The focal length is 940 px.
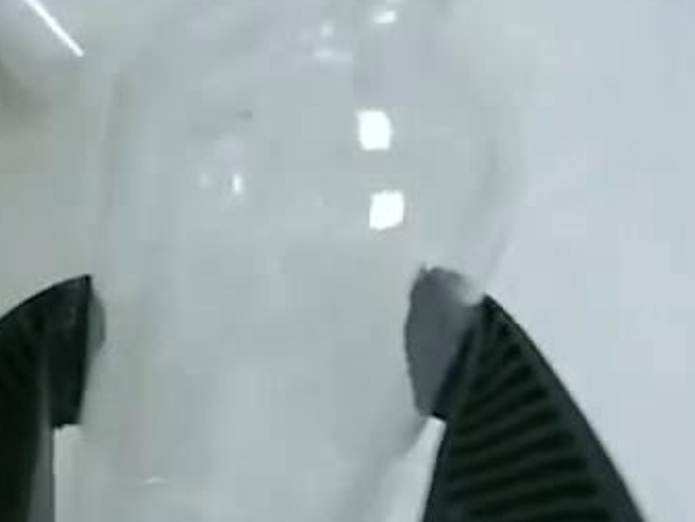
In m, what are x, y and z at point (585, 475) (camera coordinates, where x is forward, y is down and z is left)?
(0.099, 0.021, -0.023)

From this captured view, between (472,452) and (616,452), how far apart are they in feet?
0.401

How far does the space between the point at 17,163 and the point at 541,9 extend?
10.8 centimetres

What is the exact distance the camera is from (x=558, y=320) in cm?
20.5

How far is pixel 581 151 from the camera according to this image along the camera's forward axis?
0.197 meters

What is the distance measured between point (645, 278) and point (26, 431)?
14.4cm

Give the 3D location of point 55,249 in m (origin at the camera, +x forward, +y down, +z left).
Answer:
(0.184, -0.002, 0.059)

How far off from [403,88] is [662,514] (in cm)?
11.1

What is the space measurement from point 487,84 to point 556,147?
0.020 m

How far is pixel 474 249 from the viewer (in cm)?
19.6

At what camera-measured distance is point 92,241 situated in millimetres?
185

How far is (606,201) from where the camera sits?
200mm

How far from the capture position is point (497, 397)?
11.1cm

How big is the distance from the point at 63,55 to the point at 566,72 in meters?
0.100

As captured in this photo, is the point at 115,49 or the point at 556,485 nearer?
the point at 556,485

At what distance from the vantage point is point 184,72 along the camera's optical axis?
177mm

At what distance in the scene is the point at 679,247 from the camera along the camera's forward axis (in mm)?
205

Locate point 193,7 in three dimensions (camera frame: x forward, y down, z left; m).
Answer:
(0.177, -0.049, 0.030)

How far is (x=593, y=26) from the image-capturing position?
0.191 m

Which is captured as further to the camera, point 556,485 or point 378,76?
point 378,76

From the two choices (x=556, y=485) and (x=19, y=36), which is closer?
(x=556, y=485)
